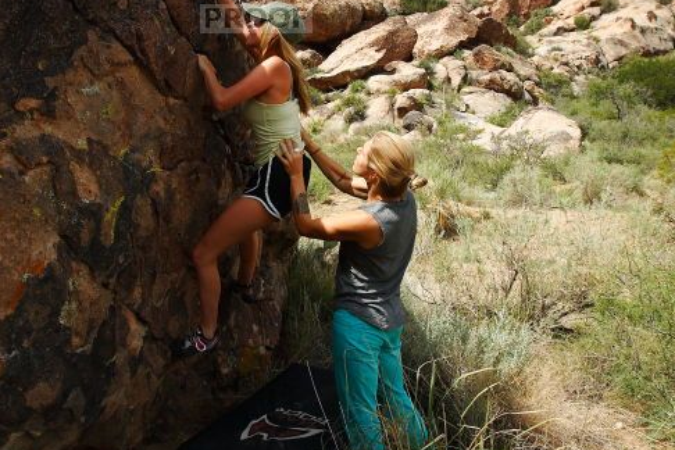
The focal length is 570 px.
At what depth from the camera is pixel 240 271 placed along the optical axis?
10.3 ft

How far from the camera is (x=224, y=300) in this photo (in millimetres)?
3093

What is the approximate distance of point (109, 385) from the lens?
2175mm

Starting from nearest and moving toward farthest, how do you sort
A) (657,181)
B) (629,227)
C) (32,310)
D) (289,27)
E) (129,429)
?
(32,310)
(129,429)
(289,27)
(629,227)
(657,181)

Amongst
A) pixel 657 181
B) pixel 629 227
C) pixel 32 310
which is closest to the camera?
pixel 32 310

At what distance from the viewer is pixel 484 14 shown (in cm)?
1901

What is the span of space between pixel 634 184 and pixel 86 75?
24.7ft

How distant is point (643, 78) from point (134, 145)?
17.3m

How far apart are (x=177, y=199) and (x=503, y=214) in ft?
16.5

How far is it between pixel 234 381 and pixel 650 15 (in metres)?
23.5

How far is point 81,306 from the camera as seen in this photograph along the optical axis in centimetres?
202

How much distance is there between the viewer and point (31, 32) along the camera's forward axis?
1.85 metres

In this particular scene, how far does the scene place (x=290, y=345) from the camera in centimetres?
366

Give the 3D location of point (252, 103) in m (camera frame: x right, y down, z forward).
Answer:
(-0.42, -0.59, 2.72)

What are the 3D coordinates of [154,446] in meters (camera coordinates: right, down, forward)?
(-0.89, 1.06, 2.77)

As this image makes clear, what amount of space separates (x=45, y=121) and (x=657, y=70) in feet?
59.0

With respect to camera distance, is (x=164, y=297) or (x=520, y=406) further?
(x=520, y=406)

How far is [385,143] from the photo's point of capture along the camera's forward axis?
254 cm

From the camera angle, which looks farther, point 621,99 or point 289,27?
point 621,99

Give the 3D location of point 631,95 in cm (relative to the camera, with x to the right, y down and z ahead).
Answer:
(724, -331, 1524)

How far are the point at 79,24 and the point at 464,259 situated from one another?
163 inches

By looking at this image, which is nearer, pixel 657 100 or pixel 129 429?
pixel 129 429

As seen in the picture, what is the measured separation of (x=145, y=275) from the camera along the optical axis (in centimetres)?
242
